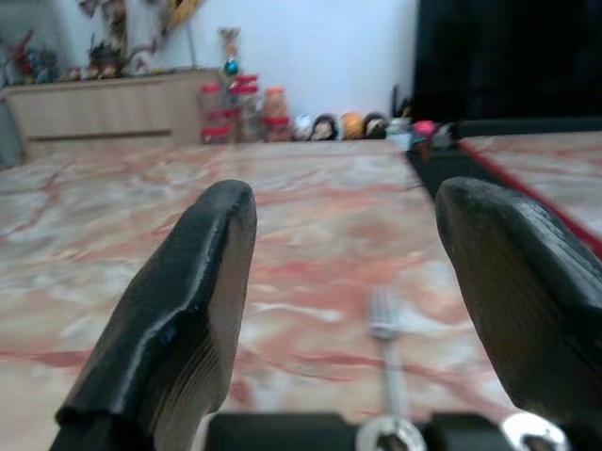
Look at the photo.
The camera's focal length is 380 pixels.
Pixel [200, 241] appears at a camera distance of 6.6 cm.
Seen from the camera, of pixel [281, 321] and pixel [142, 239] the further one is pixel [142, 239].
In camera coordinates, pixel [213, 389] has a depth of 6.9 cm.
